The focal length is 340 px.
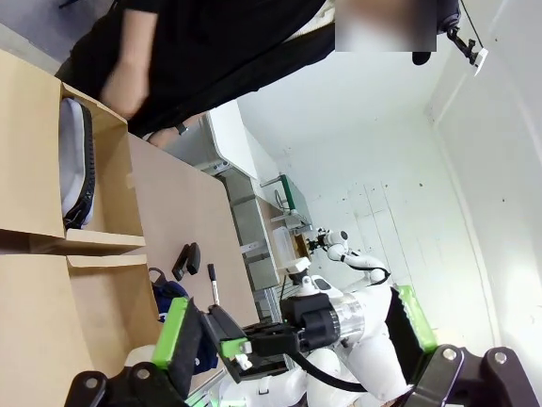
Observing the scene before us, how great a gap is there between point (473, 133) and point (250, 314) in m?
2.65

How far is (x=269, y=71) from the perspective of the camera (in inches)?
29.63

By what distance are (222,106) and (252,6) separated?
3.647 ft

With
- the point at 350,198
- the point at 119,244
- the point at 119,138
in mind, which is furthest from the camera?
the point at 350,198

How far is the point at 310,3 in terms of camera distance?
60.8cm

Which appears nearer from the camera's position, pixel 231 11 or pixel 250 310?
pixel 231 11

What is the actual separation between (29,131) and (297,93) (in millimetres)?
2654

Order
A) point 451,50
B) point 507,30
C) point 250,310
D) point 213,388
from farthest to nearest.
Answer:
point 451,50
point 507,30
point 250,310
point 213,388

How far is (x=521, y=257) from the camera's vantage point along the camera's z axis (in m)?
2.30

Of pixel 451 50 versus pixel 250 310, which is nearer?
pixel 250 310

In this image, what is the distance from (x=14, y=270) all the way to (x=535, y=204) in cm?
282.9

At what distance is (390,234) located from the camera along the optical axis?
3.22 m

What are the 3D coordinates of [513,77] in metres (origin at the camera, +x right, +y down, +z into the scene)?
(1.721, -0.911, 1.884)

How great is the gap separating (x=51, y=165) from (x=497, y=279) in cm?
351.0

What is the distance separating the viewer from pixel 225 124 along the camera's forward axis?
160.8 centimetres

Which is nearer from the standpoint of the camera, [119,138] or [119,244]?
[119,244]

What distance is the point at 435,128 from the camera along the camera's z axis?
3.37 m

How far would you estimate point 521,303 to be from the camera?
7.730 feet

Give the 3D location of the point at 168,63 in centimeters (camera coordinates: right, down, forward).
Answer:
(-21.5, -29.5, 65.7)

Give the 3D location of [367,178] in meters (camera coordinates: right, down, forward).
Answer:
(0.978, -0.256, 3.367)

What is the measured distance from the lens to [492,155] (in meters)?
2.46

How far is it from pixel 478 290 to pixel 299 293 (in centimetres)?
324.9

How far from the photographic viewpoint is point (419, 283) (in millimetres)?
3076
